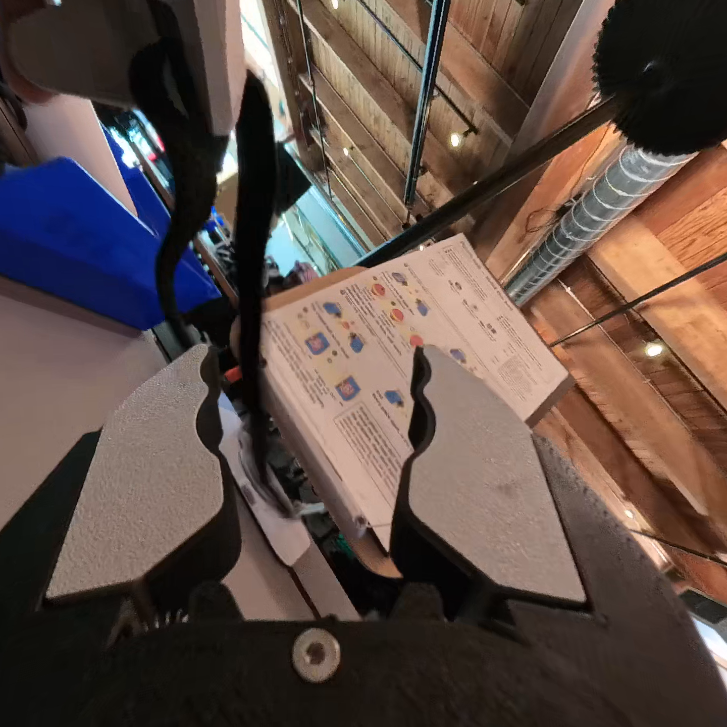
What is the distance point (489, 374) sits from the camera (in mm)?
578

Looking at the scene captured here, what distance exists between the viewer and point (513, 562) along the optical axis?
0.221 feet

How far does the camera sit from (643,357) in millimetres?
4244

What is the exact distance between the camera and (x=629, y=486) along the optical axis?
5.395 meters

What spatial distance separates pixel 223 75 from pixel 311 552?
568mm

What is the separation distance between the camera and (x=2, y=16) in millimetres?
119

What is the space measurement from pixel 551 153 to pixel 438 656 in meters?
1.128

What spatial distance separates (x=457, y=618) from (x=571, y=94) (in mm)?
2637

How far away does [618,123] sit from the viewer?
117.0 cm

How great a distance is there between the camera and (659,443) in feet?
14.150

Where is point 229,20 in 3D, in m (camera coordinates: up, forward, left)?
(0.090, 0.106, 0.036)

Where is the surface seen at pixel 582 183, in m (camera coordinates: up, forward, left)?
(1.202, 2.968, -1.431)

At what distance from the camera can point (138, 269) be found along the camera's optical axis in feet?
1.131

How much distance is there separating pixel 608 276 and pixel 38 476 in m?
3.835

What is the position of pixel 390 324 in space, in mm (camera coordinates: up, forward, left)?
(49, 534, -29)

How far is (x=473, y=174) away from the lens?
15.671 feet
